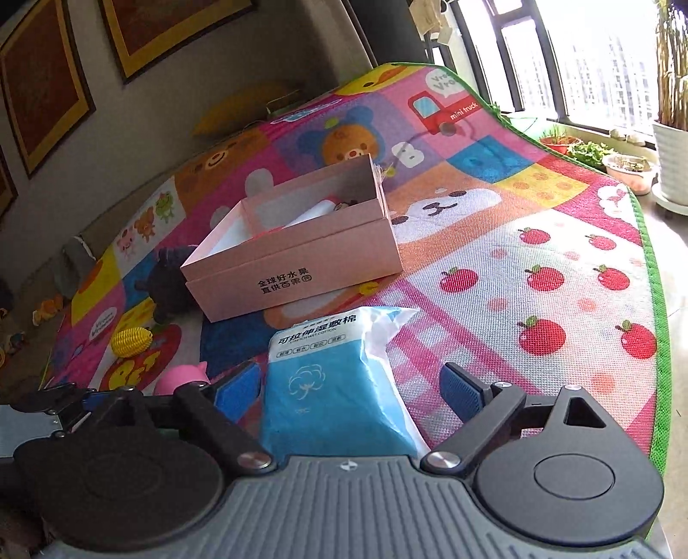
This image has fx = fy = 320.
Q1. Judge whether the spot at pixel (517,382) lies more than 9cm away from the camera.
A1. yes

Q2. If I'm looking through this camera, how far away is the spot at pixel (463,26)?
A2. The spot at pixel (463,26) sits about 228cm away.

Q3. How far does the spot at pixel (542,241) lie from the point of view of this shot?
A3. Estimated at 23cm.

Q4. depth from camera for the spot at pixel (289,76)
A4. Its depth is about 106cm.

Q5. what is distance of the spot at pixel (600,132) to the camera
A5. Roughly 144cm.

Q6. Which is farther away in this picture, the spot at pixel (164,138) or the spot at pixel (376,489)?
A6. It's the spot at pixel (164,138).

